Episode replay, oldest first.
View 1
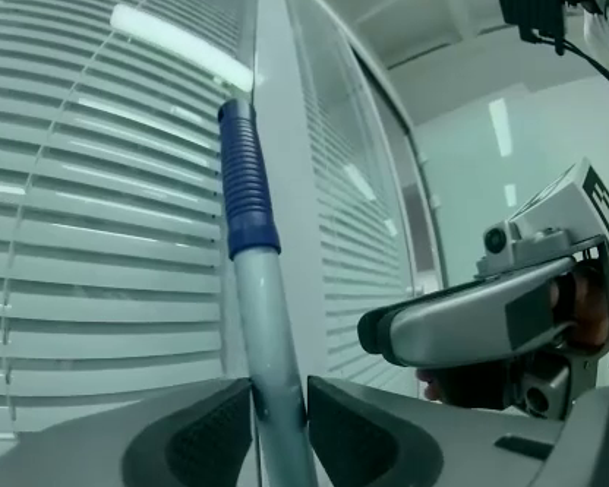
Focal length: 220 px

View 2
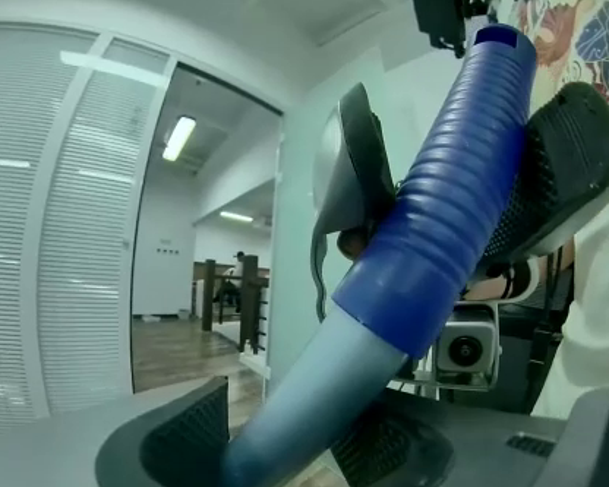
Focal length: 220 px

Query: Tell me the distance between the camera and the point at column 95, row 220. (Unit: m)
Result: 0.83 m
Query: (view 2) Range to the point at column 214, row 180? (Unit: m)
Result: 4.25 m
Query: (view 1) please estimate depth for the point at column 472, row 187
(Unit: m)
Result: 1.25 m
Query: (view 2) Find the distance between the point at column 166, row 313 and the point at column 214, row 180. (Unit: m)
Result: 3.14 m
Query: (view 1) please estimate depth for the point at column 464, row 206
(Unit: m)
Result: 1.27 m
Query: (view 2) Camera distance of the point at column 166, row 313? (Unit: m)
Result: 4.18 m
